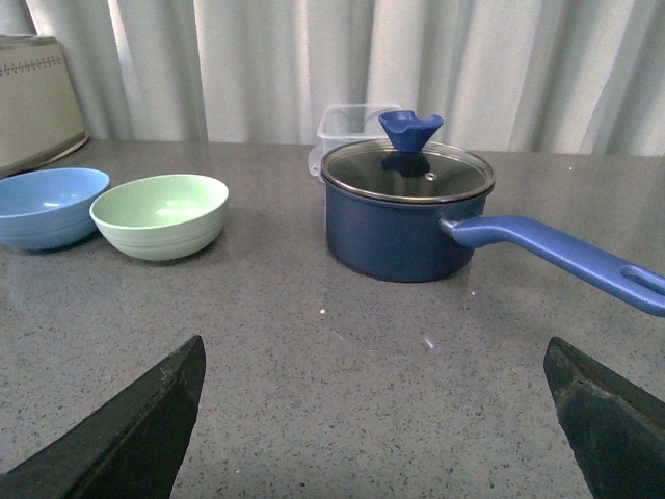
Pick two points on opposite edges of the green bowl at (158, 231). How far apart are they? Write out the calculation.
Physical size ≈ 12.5 cm
Opposite edges: (91, 217), (224, 217)
Apparent size = 224 − 91 = 133 px
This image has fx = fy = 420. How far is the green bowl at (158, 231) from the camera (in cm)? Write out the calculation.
Depth = focal length × physical size ÷ apparent size = 420 × 12.5 ÷ 133 = 39.5 cm
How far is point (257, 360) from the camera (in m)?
0.30
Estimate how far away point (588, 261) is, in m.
0.25
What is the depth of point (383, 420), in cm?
26.1
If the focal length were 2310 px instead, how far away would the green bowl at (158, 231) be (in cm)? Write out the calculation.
Depth = focal length × physical size ÷ apparent size = 2310 × 12.5 ÷ 133 = 217.1 cm
